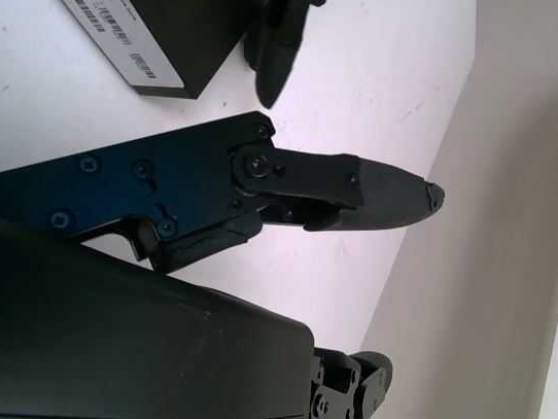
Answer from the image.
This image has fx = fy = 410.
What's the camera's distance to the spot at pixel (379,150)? 52.5 cm
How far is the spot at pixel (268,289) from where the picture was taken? 39.1 cm
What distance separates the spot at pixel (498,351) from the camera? 68.1 cm
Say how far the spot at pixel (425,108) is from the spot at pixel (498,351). 43.3 cm
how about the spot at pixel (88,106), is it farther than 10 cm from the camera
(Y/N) Y
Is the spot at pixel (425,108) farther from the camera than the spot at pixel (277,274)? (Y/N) Y
